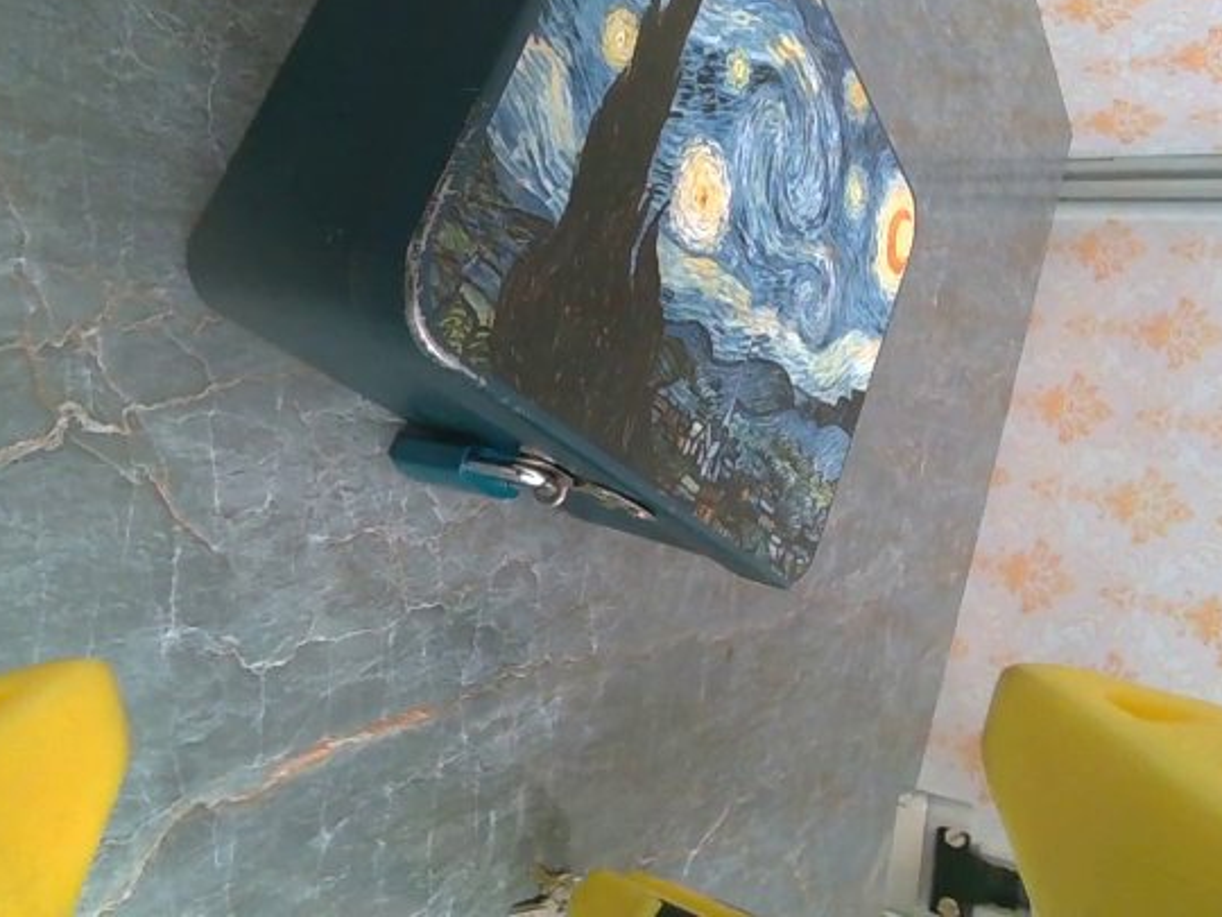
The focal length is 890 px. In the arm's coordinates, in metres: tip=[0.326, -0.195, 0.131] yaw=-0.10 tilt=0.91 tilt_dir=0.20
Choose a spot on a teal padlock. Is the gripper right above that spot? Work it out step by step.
Teal padlock: at (460, 460)
Where the gripper would land: (69, 481)
Error right in the picture ≈ 0.080 m
Error up in the picture ≈ -0.011 m, ignoring height (the point only appears above the landing spot because of the viewpoint)
Picture right, in the arm's axes = (cos(yaw), sin(yaw)) = (cos(-0.10), sin(-0.10)) = (0.995, -0.100)
Picture up, in the arm's axes = (-sin(yaw), cos(yaw)) = (0.100, 0.995)
Move = error right · picture right + error up · picture up = 0.080 · (0.995, -0.100) + (-0.011) · (0.100, 0.995) = (0.079, -0.019) m
New position = tip + move = (0.326, -0.195) + (0.079, -0.019) = (0.405, -0.214) m
Length of the move = √(0.079² + (-0.019)²) = 0.081 m
Lined up (within 0.02 m)? 0.081 ≥ 0.02, so no
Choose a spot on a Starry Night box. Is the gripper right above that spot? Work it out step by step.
Starry Night box: at (689, 191)
Where the gripper would land: (69, 481)
Error right in the picture ≈ 0.096 m
Error up in the picture ≈ 0.052 m
Picture right, in the arm's axes = (cos(yaw), sin(yaw)) = (cos(-0.10), sin(-0.10)) = (0.995, -0.100)
Picture up, in the arm's axes = (-sin(yaw), cos(yaw)) = (0.100, 0.995)
Move = error right · picture right + error up · picture up = 0.096 · (0.995, -0.100) + 0.052 · (0.100, 0.995) = (0.101, 0.042) m
New position = tip + move = (0.326, -0.195) + (0.101, 0.042) = (0.427, -0.153) m
Length of the move = √(0.101² + 0.042²) = 0.109 m
Lined up (within 0.02 m)? 0.109 ≥ 0.02, so no
